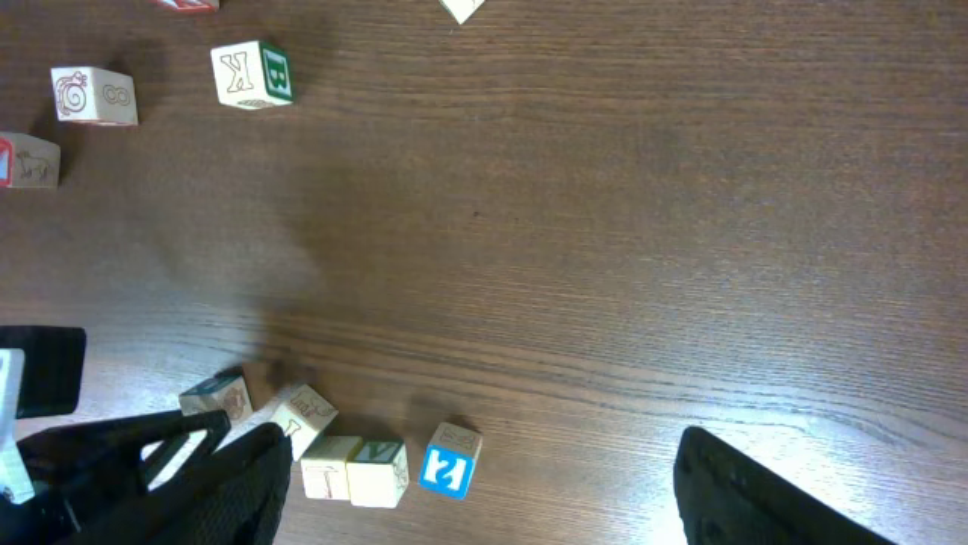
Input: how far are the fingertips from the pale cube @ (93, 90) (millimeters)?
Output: 339 millimeters
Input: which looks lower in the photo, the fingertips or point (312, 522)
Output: point (312, 522)
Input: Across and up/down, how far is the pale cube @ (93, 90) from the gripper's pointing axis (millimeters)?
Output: 236 millimeters to the left, then 49 millimeters up
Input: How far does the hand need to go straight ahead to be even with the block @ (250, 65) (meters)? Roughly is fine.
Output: 0.22 meters
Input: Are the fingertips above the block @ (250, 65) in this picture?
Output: no
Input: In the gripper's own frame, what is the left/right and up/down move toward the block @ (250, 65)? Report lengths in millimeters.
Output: 131 millimeters to the left, then 62 millimeters up
